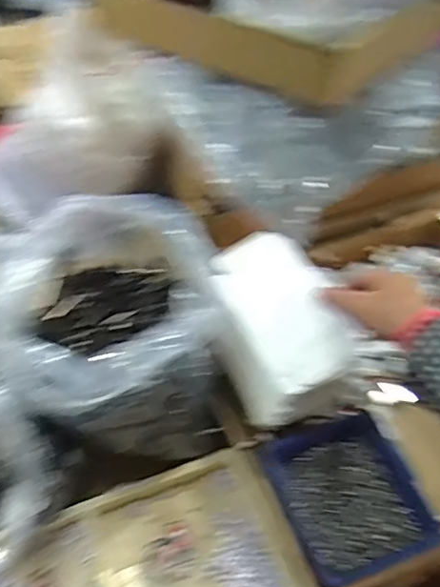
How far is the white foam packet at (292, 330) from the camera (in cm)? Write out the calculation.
Edge pixels: (243, 238), (321, 414)
Real span ≈ 19.5 cm
Span in the image = √((321 − 243)² + (414 − 238)²) = 193 px
Focal length ≈ 570 px
Distance from the camera = focal length × real span / span in the image = 570 × 19.5 / 193 = 57.6 cm
